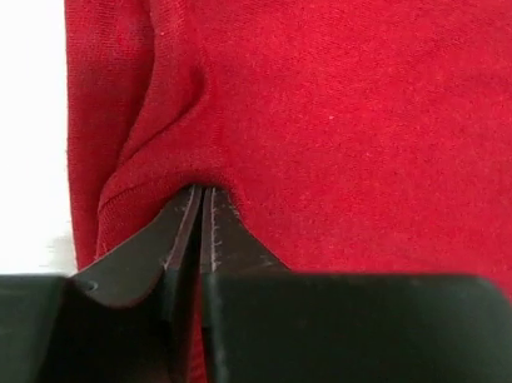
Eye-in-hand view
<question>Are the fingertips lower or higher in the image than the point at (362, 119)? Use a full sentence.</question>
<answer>In the image, the fingertips appear lower than the point at (362, 119).</answer>
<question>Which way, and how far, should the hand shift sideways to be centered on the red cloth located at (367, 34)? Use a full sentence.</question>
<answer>The side-to-side move that centers the gripper on the red cloth is 2.0 in right.</answer>
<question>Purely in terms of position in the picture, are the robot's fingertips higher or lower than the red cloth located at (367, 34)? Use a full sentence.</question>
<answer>In the picture, the robot's fingertips appear lower than the red cloth located at (367, 34).</answer>
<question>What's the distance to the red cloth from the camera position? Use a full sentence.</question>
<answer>The range from the camera to the red cloth is 6.1 in.</answer>
